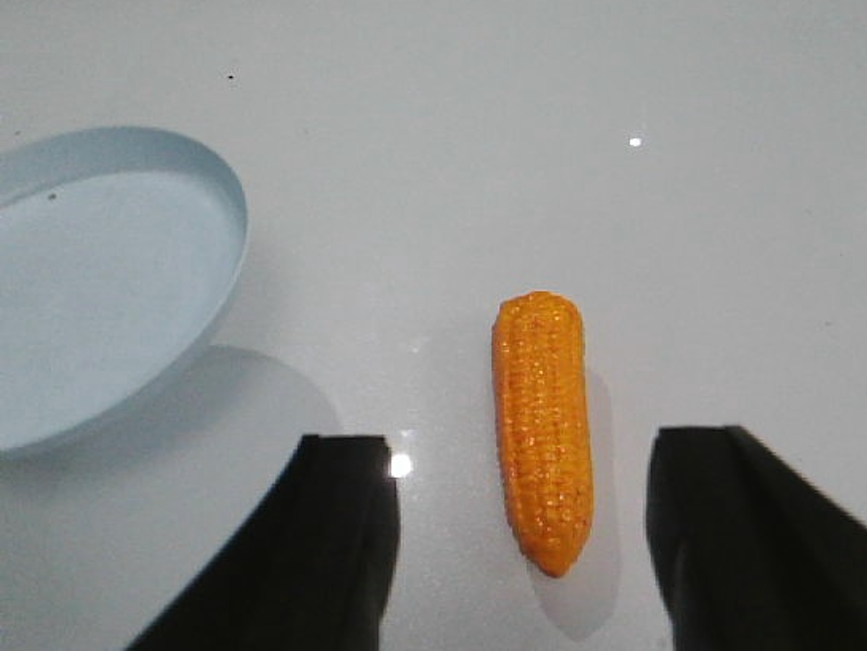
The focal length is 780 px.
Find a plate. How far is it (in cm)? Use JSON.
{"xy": [124, 218], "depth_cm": 42.2}
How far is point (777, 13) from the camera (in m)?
0.643
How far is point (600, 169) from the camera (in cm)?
52.2
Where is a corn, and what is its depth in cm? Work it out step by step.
Position in the image: (538, 327)
Opposite edges: (534, 293), (552, 574)
Apparent span = √((552 - 534)² + (574 - 293)²) = 282 px
Actual span ≈ 13.1 cm
Distance from the camera = focal length · actual span / apparent span = 780 · 13.1 / 282 = 36.2 cm
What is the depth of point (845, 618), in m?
0.074
